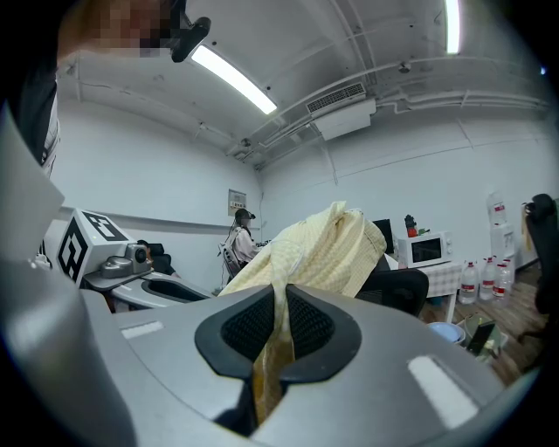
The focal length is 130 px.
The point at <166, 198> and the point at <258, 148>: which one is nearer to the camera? The point at <166, 198>.
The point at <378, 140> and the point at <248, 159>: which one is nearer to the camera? The point at <378, 140>.
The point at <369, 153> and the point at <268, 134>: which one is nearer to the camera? The point at <369, 153>.
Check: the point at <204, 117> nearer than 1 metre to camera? No.
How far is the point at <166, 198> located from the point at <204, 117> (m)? Roughly 1.57 metres.
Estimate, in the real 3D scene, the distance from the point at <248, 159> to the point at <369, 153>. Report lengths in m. Roughly 2.57 metres.
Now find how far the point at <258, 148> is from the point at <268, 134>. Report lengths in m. Roughly 0.38 metres.
